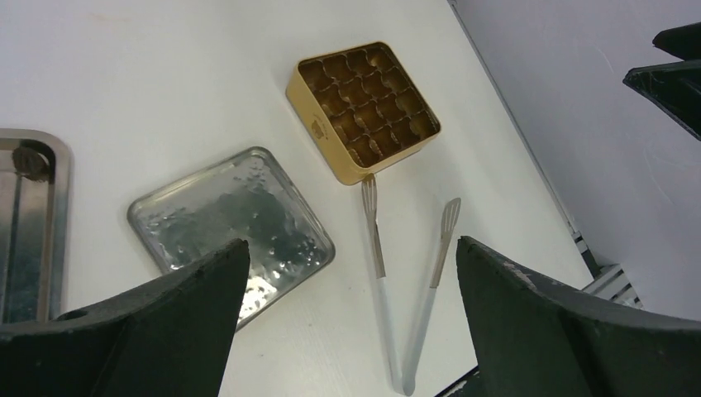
Which one is farther, camera-wise: the spot at (128, 160) or the spot at (420, 74)? Reply in plain English.
Between the spot at (128, 160) and the spot at (420, 74), the one lying at greater depth is the spot at (420, 74).
Find the distance between the spot at (5, 126) and the camera. Reply in plain English.
The depth of the spot at (5, 126) is 0.372 m.
I want to know how far the spot at (560, 141) is from the camera. Reply in plain English.
Seen from the camera, the spot at (560, 141) lies at a depth of 0.752 m.
How far into the scene is the spot at (358, 22), counting from the camera? Reply in plain English.
The depth of the spot at (358, 22) is 0.649 m.
distance from camera to the spot at (436, 64)? Reply in plain English.
In this image, the depth of the spot at (436, 64) is roughly 0.699 m.
What is the depth value of the spot at (543, 163)? Reply in plain English.
Seen from the camera, the spot at (543, 163) lies at a depth of 0.794 m.
